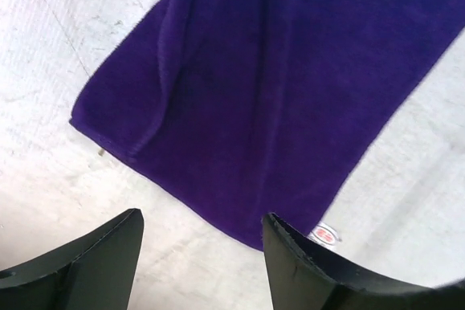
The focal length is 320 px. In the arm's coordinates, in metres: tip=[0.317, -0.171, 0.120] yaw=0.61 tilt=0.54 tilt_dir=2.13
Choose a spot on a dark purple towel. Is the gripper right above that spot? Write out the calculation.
Dark purple towel: at (244, 96)
Spot straight below the gripper: (204, 161)
Offset right in the image ≈ 0.030 m
Offset up in the image ≈ 0.048 m
Image right, in the arm's axes = (cos(yaw), sin(yaw)) = (cos(0.61), sin(0.61)) = (0.820, 0.573)
Image up, in the arm's axes = (-sin(yaw), cos(yaw)) = (-0.573, 0.820)
Move = offset right * image right + offset up * image up = 0.030 * (0.820, 0.573) + 0.048 * (-0.573, 0.820) = (-0.003, 0.057) m
New position = tip + move = (0.317, -0.171) + (-0.003, 0.057) = (0.314, -0.114) m
Distance to move = sqrt((-0.003)^2 + 0.057^2) = 0.057 m
Lined up (within 0.02 m)? 0.057 >= 0.02, so no
